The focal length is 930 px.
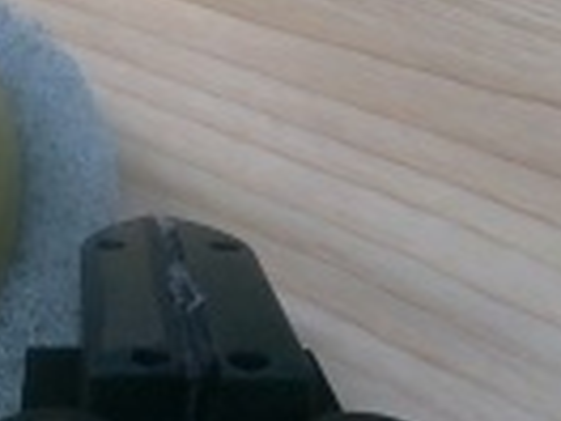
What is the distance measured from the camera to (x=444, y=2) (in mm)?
170

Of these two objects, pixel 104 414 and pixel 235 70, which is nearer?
pixel 104 414

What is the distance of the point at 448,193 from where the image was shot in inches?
5.83

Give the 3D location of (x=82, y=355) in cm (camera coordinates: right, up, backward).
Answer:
(-1.8, -1.3, -8.1)

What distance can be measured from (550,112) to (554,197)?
0.017m

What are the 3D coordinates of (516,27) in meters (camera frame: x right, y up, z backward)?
(0.038, 0.030, -0.170)

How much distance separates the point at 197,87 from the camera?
0.492 ft

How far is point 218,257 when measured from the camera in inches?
3.84

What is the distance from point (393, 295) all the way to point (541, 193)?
3.1 centimetres

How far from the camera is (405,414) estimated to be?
0.127m

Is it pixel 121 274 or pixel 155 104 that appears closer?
pixel 121 274

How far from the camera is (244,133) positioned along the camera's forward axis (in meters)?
0.147

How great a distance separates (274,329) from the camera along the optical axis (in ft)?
0.279

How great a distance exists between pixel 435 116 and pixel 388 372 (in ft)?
0.149

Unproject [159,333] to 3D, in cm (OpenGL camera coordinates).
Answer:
(-1.1, -1.1, -8.2)

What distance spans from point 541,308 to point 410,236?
0.066ft

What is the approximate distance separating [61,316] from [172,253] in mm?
15

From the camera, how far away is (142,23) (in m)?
0.155

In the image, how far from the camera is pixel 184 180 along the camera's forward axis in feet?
0.460

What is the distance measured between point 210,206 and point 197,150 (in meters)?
0.010
